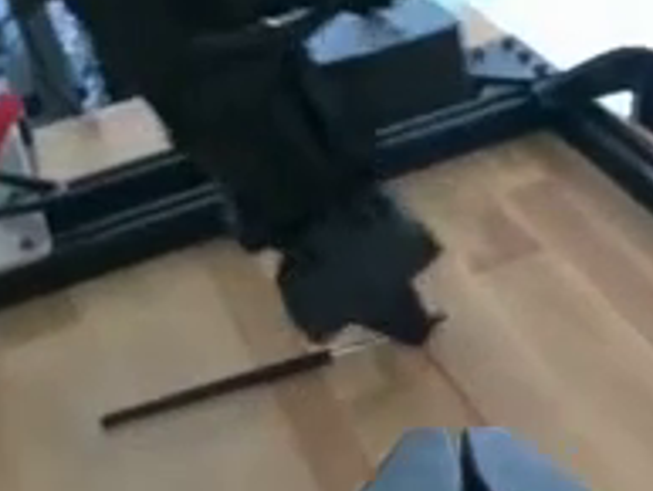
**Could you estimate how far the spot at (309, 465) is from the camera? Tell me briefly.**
About 43.8 cm from the camera.

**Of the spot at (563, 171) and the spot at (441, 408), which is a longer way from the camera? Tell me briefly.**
Probably the spot at (563, 171).

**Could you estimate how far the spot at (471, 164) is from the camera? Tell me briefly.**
It's roughly 60.1 cm from the lens.

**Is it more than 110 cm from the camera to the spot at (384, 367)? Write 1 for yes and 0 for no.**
0

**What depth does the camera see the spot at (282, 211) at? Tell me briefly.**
39.1 cm or so.

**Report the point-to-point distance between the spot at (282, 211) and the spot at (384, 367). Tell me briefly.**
Somewhere around 11.6 cm.

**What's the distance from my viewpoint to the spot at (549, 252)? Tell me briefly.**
52.5 cm, roughly.

